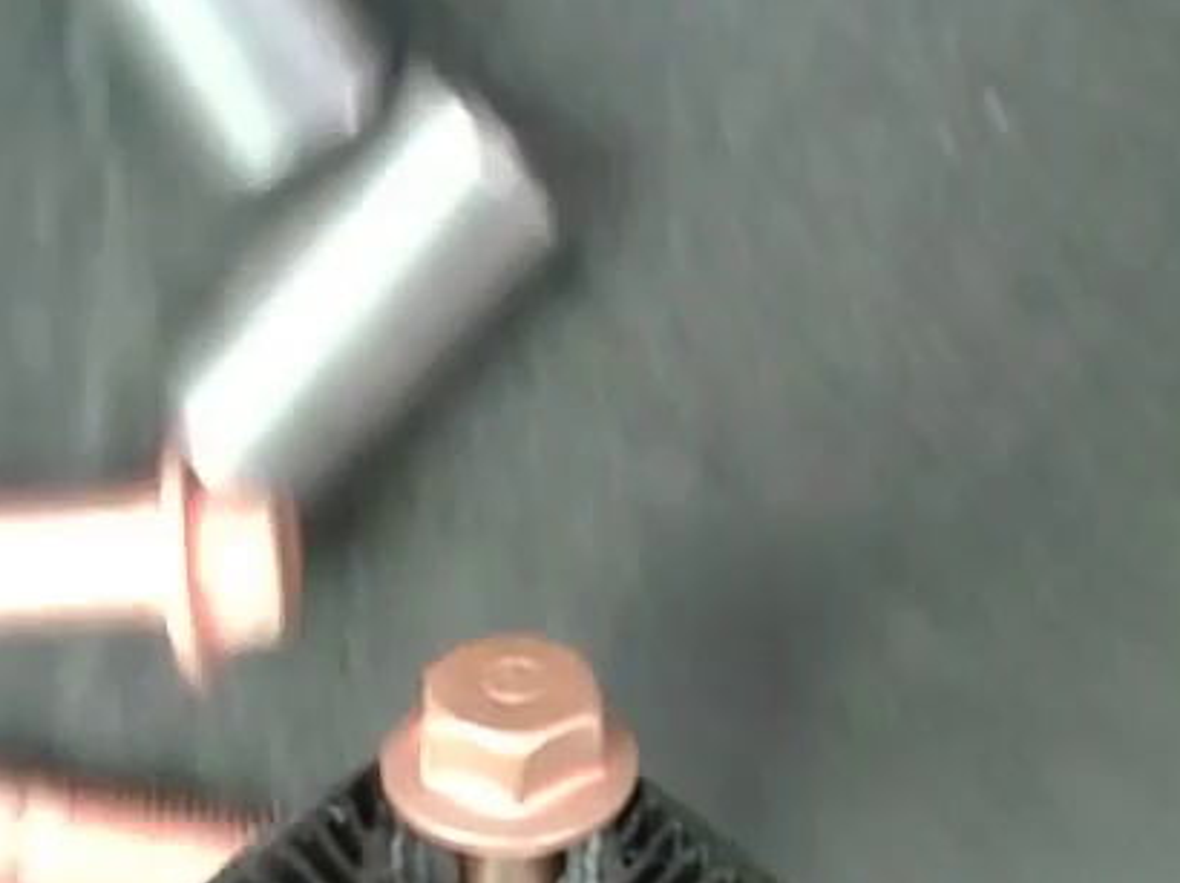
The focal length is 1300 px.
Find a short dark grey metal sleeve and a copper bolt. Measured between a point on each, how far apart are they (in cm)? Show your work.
Short dark grey metal sleeve: at (392, 260), depth ~ 12.3 cm
Copper bolt: at (513, 766), depth ~ 11.2 cm
Gap in the image plane ~ 4.8 cm
Depth gap = 12.3 - 11.2 = 1.1 cm
Total distance = sqrt(gap in the image plane**2 + depth gap**2) = sqrt(4.8**2 + 1.1**2) = 4.9 cm
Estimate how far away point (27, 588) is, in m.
0.136
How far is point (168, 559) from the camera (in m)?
0.135
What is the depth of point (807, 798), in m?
0.178
